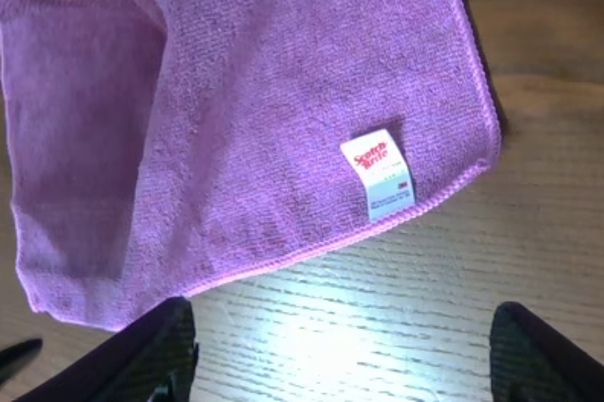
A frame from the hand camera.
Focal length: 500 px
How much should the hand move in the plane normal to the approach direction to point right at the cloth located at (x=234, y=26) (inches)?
left: 1.7in, up: 1.5in
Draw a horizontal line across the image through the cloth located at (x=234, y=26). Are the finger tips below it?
yes
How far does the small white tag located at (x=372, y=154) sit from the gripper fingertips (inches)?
4.7in
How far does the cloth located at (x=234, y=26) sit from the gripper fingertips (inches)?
5.6in
